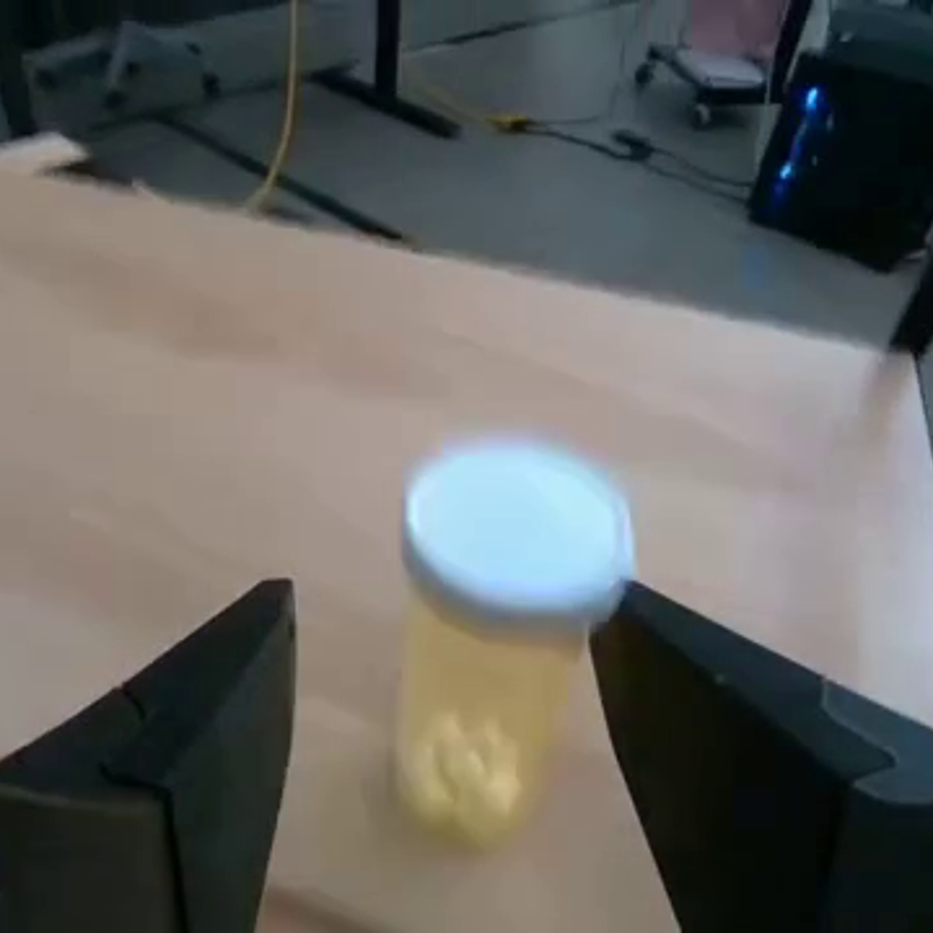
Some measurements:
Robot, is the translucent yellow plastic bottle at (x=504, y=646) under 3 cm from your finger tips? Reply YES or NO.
YES
